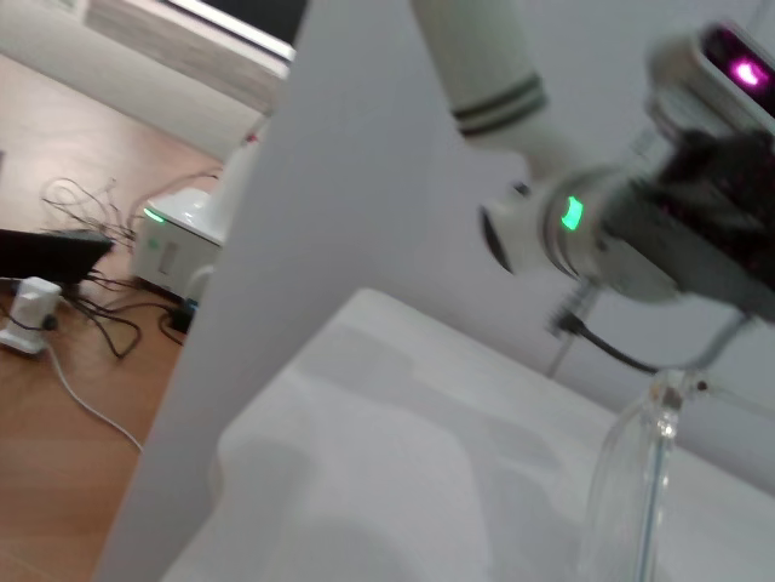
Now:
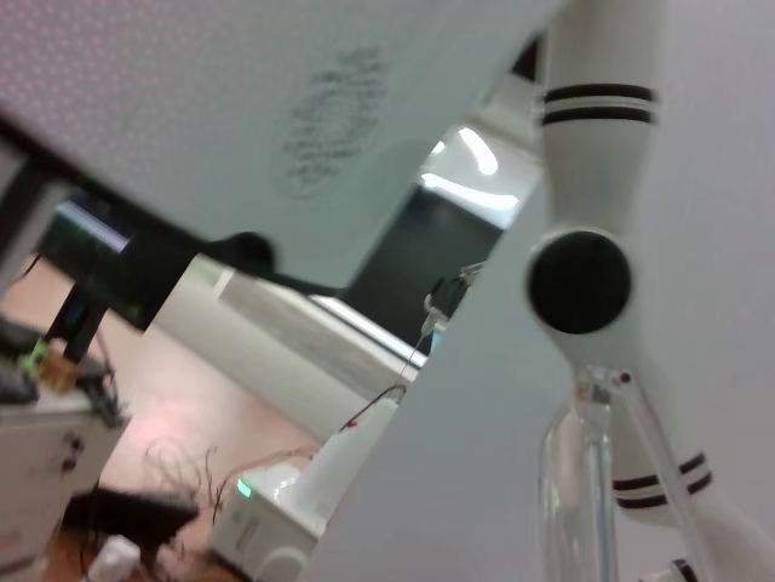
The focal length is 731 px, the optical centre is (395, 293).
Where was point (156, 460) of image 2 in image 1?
[55, 201]
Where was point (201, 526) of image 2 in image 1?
[119, 257]
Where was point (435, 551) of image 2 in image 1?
[340, 233]
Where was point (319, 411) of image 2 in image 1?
[219, 133]
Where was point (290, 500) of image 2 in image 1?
[204, 221]
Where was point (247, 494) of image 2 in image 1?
[159, 221]
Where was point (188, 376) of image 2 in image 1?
[67, 111]
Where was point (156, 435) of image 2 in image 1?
[48, 177]
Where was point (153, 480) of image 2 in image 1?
[57, 220]
